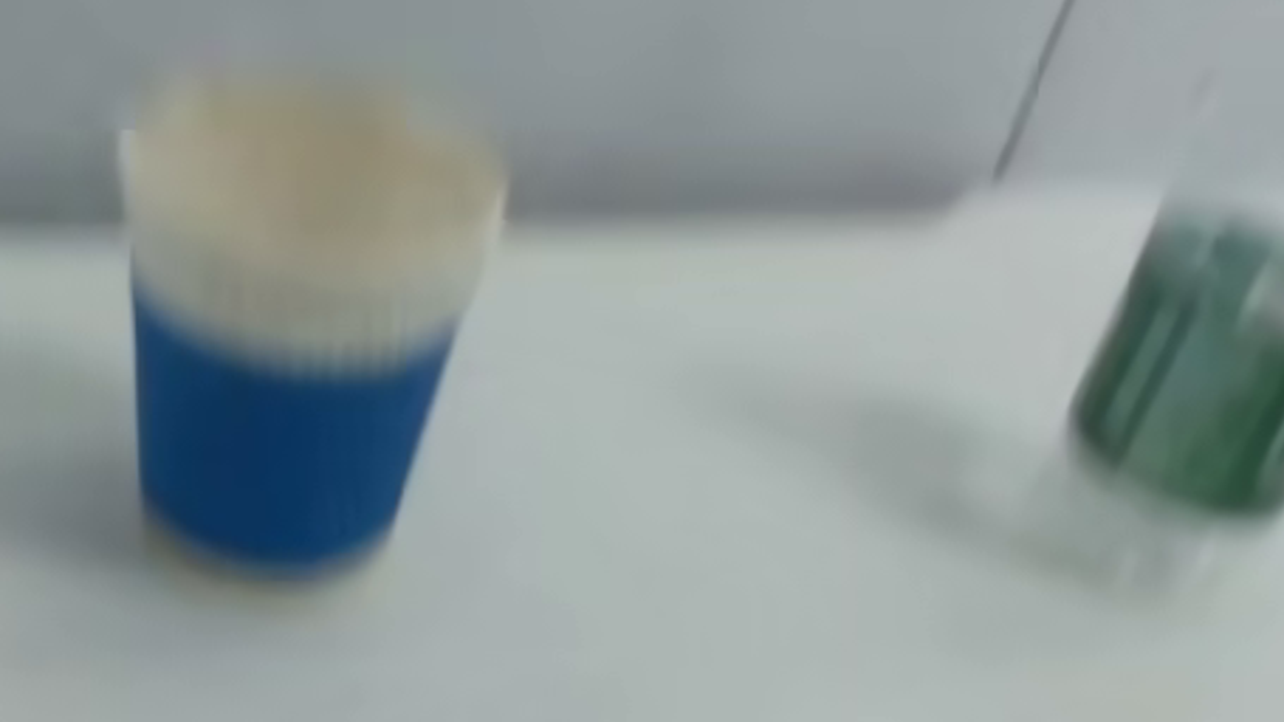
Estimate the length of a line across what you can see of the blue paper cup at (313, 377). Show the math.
True span ≈ 11.8 cm
Opposite edges: (313, 86), (313, 571)
Span in pixels = 571 − 86 = 485 px
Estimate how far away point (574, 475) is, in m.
0.449
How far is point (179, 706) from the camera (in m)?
0.350
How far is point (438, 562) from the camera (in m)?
0.407
